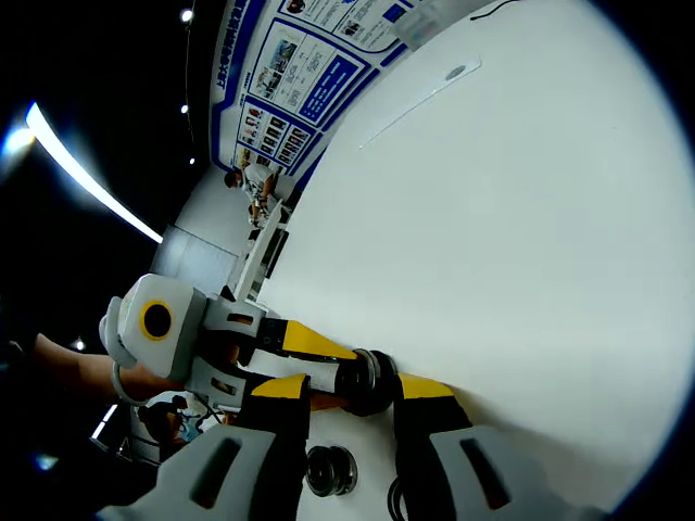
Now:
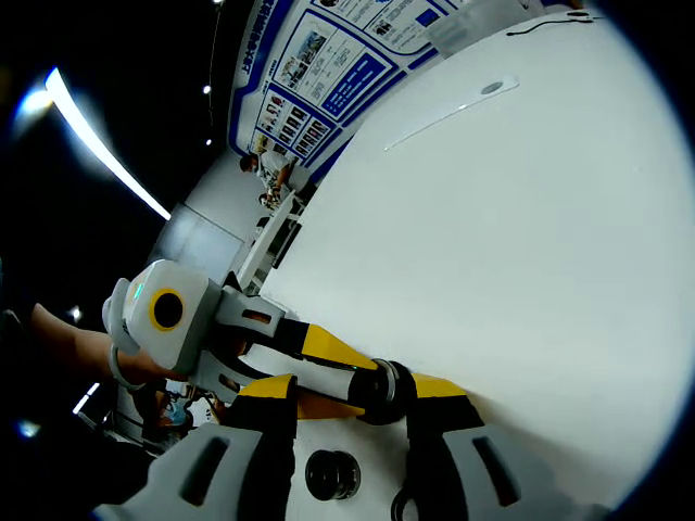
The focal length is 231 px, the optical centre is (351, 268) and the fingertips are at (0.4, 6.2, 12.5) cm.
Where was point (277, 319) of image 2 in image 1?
[258, 319]
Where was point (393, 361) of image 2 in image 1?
[374, 351]
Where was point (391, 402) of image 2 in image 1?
[372, 390]
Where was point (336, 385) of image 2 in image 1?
[322, 379]
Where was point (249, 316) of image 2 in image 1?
[233, 319]
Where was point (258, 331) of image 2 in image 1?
[243, 333]
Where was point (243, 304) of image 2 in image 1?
[228, 309]
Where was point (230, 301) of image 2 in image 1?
[216, 307]
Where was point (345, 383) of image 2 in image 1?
[331, 376]
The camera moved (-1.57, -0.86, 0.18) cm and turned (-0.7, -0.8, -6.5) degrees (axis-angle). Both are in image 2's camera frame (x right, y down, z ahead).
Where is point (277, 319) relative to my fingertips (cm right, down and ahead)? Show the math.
In image 1: (258, 319)
Lens distortion: too large to triangulate
Depth by eye ≈ 14.2 cm
Right of the camera ≈ -4.8 cm
Down from the camera ≈ 3.3 cm
From the fingertips = (right, down, depth) - fingertips = (-4.8, 3.3, 14.2) - (0.4, 6.2, 12.5) = (-5.2, -2.9, 1.7) cm
If I closed now, would that point be between the fingertips? no
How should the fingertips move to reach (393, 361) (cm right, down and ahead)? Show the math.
In image 1: (374, 351)
Lens distortion: too large to triangulate
Depth by eye ≈ 13.9 cm
Right of the camera ≈ 2.7 cm
Down from the camera ≈ 6.1 cm
From the fingertips = (right, down, depth) - fingertips = (2.7, 6.1, 13.9) - (0.4, 6.2, 12.5) = (2.3, -0.1, 1.4) cm
If I closed now, would that point be between the fingertips? maybe
